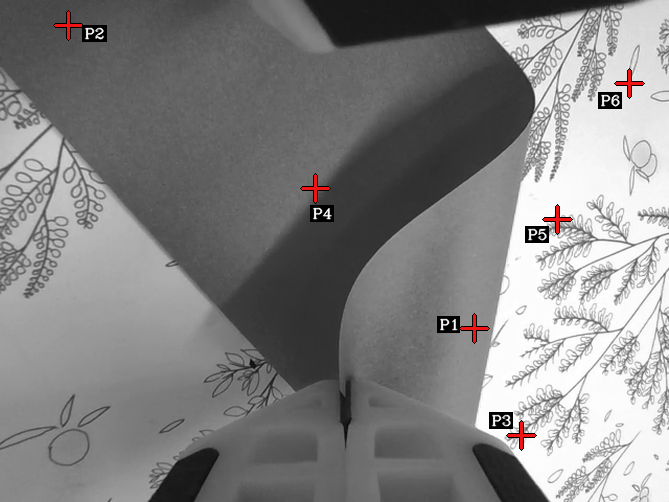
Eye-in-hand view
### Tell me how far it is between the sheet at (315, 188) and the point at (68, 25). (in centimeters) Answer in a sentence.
The distance is about 5.6 centimetres.

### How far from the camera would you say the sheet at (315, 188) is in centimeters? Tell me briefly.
9.0 centimetres.

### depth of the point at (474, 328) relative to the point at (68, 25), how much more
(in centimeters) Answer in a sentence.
The gap is 2.7 centimetres.

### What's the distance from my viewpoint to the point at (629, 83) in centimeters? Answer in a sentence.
It's roughly 13.1 centimetres from the lens.

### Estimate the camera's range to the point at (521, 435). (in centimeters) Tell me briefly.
Around 13.4 centimetres.

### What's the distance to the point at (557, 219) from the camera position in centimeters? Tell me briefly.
About 12.8 centimetres from the camera.

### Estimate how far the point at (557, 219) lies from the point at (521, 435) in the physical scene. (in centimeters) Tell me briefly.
Just about 7.2 centimetres.

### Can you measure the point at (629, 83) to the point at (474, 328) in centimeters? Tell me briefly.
~9.9 centimetres

